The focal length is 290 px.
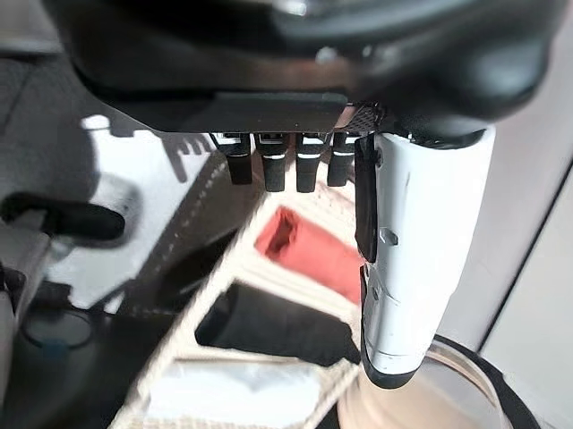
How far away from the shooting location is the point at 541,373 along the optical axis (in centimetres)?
135.8

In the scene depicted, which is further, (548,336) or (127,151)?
(548,336)

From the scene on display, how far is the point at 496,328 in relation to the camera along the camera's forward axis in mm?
1512

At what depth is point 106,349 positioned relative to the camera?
0.510 meters

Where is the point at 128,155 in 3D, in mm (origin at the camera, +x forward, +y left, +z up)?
(557, 319, 103)

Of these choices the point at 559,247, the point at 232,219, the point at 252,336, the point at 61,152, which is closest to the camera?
the point at 252,336

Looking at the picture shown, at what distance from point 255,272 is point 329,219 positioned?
125 mm

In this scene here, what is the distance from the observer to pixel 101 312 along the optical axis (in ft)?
1.978

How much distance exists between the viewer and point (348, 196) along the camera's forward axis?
1.339ft

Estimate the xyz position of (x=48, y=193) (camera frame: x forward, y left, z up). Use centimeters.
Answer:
(51.6, 43.9, 2.9)

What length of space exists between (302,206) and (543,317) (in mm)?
1633

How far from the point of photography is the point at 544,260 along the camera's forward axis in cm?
139.7

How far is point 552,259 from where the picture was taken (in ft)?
4.513

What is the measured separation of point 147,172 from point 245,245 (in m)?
0.383

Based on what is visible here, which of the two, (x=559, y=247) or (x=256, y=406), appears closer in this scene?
(x=256, y=406)

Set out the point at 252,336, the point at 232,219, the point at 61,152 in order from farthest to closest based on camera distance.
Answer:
the point at 232,219 > the point at 61,152 > the point at 252,336

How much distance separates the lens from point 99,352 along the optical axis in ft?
1.638

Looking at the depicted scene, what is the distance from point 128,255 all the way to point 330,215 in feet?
1.470

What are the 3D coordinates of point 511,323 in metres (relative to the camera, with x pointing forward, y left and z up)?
(1.468, -1.097, -0.580)

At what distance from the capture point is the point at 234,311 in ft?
1.124

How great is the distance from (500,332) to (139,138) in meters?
1.823

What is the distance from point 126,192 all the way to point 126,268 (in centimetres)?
16.1

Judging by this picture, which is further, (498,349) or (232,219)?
(498,349)
